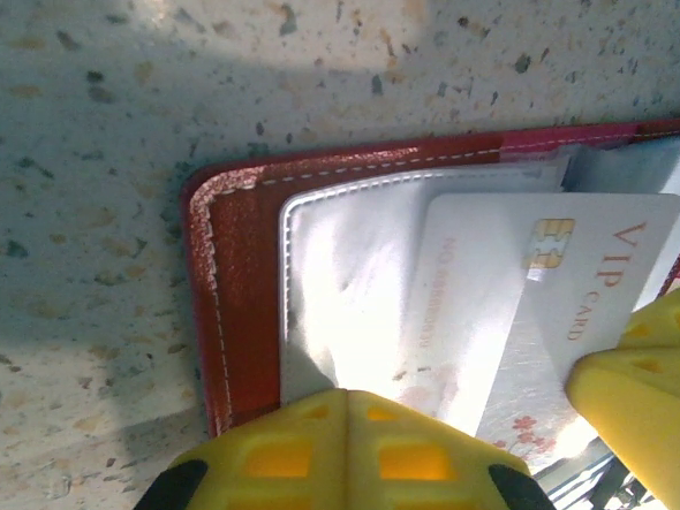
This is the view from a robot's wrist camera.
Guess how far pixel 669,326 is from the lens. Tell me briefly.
It's roughly 10.8 centimetres from the lens.
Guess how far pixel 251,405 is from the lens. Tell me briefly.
It's roughly 8.3 centimetres from the lens.
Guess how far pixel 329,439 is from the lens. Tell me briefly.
It's roughly 7.0 centimetres from the lens.
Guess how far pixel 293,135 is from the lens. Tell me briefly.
It's roughly 6.5 centimetres from the lens.
